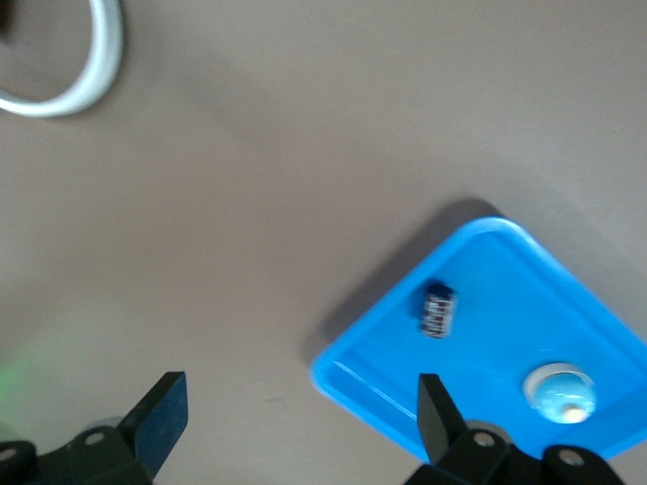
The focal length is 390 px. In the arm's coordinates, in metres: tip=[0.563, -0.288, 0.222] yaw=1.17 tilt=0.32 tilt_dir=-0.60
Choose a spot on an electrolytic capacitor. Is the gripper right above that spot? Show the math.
Electrolytic capacitor: pixel (439, 307)
Going straight down, the gripper lands at: (330, 218)
Gap right in the picture ≈ 0.103 m
Gap up in the picture ≈ -0.078 m
Picture right, in the arm's axes = (cos(yaw), sin(yaw)) = (cos(1.17), sin(1.17)) = (0.390, 0.921)
Picture up, in the arm's axes = (-sin(yaw), cos(yaw)) = (-0.921, 0.390)
Move = gap right * picture right + gap up * picture up = 0.103 * (0.390, 0.921) + (-0.078) * (-0.921, 0.390) = (0.112, 0.064) m
Goal = tip + move = (0.563, -0.288) + (0.112, 0.064) = (0.675, -0.224) m
Distance to move = sqrt(0.112^2 + 0.064^2) = 0.129 m
Lined up (within 0.02 m)? 0.129 >= 0.02, so no
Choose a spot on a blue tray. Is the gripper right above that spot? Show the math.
Blue tray: pixel (524, 317)
Going straight down, the gripper lands at: (330, 218)
Gap right in the picture ≈ 0.198 m
Gap up in the picture ≈ -0.106 m
Picture right, in the arm's axes = (cos(yaw), sin(yaw)) = (cos(1.17), sin(1.17)) = (0.390, 0.921)
Picture up, in the arm's axes = (-sin(yaw), cos(yaw)) = (-0.921, 0.390)
Move = gap right * picture right + gap up * picture up = 0.198 * (0.390, 0.921) + (-0.106) * (-0.921, 0.390) = (0.175, 0.141) m
Goal = tip + move = (0.563, -0.288) + (0.175, 0.141) = (0.738, -0.147) m
Distance to move = sqrt(0.175^2 + 0.141^2) = 0.225 m
Lined up (within 0.02 m)? 0.225 >= 0.02, so no
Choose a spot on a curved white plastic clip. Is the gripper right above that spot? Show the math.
Curved white plastic clip: pixel (97, 75)
Going straight down, the gripper lands at: (330, 218)
Gap right in the picture ≈ -0.187 m
Gap up in the picture ≈ 0.130 m
Picture right, in the arm's axes = (cos(yaw), sin(yaw)) = (cos(1.17), sin(1.17)) = (0.390, 0.921)
Picture up, in the arm's axes = (-sin(yaw), cos(yaw)) = (-0.921, 0.390)
Move = gap right * picture right + gap up * picture up = -0.187 * (0.390, 0.921) + 0.130 * (-0.921, 0.390) = (-0.193, -0.122) m
Goal = tip + move = (0.563, -0.288) + (-0.193, -0.122) = (0.370, -0.410) m
Distance to move = sqrt((-0.193)^2 + (-0.122)^2) = 0.228 m
Lined up (within 0.02 m)? 0.228 >= 0.02, so no
